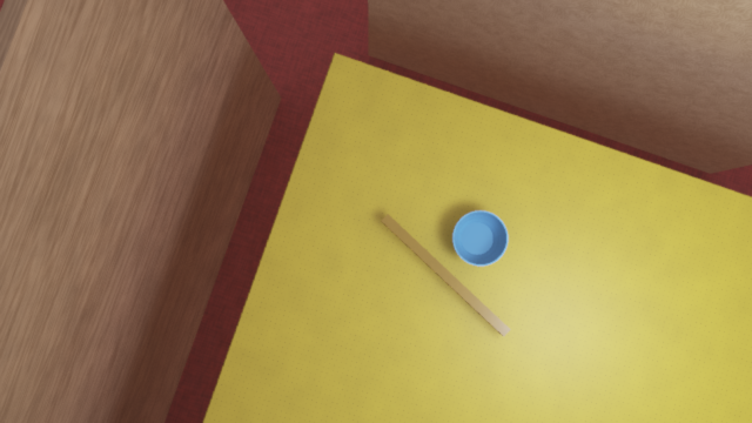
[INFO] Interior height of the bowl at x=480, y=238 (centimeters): 3.7
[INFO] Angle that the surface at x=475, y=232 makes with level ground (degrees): 0
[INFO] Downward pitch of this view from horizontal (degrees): 87
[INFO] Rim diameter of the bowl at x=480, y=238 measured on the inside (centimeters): 8.8
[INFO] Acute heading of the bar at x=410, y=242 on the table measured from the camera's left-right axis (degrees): 43
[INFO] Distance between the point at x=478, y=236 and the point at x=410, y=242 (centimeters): 12.1
